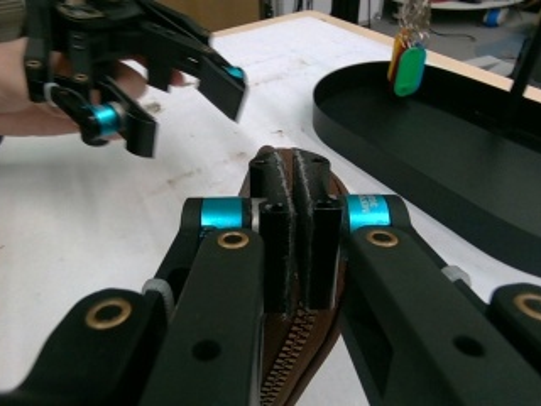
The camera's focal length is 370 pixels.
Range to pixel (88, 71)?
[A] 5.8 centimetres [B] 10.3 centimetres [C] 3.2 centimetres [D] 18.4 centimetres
D
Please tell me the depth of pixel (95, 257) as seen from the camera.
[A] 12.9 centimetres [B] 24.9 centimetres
B
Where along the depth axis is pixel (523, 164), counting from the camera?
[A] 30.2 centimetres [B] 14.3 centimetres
A
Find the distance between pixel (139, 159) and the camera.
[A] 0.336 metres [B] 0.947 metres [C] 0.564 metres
A
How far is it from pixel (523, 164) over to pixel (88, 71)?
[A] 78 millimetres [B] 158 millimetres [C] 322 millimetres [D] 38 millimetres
C
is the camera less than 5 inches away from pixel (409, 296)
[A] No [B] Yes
B
